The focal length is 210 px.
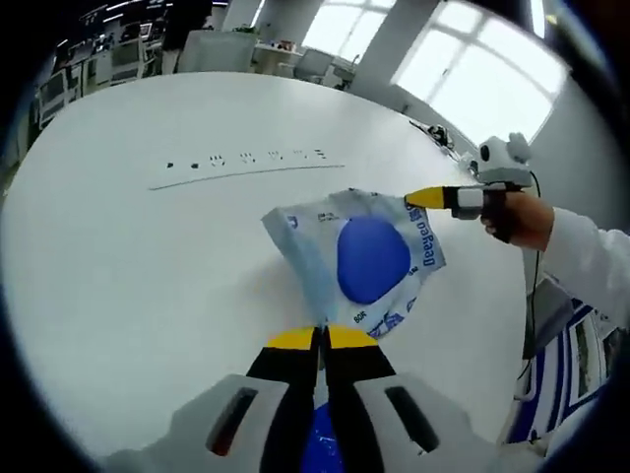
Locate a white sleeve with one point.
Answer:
(591, 271)

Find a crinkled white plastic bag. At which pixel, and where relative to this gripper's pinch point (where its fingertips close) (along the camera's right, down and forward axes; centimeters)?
[369, 258], offset (4.2, -3.1, 3.9)

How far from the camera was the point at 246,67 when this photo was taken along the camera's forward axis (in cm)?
90.3

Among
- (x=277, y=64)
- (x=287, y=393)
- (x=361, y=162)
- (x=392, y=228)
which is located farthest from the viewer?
(x=277, y=64)

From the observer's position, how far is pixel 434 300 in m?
0.229

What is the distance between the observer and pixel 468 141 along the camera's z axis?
1.589 m

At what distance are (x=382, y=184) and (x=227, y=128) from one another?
0.278 m

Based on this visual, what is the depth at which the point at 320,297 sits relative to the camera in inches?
4.73

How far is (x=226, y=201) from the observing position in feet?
0.640

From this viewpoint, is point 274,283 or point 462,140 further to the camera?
point 462,140

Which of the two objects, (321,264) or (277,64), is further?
(277,64)

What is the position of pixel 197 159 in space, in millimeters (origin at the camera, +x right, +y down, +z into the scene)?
(-154, -94, 213)

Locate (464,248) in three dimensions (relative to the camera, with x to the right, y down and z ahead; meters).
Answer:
(0.291, 0.028, 0.350)

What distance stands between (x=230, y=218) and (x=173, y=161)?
0.396 feet

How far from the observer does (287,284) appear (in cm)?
17.0

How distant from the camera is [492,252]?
1.421 feet

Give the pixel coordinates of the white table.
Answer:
(128, 256)

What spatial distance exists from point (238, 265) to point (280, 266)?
0.119 feet

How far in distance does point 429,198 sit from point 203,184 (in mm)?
257

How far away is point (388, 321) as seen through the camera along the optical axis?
0.165 m
